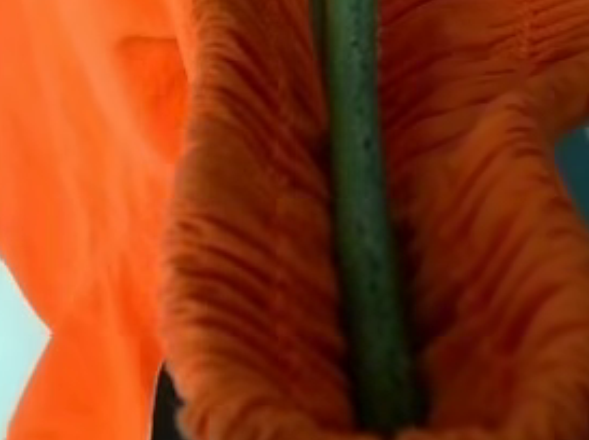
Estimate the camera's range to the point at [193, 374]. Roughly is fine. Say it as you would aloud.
eight centimetres
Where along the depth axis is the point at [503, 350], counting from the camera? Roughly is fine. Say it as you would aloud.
eight centimetres
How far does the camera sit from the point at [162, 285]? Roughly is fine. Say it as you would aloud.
eight centimetres
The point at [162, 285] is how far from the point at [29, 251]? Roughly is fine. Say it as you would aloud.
seventeen centimetres
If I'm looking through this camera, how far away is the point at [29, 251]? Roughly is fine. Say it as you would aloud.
twenty-four centimetres
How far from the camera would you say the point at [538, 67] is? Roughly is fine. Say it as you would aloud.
ten centimetres
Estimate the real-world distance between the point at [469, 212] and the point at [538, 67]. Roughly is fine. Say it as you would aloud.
two centimetres
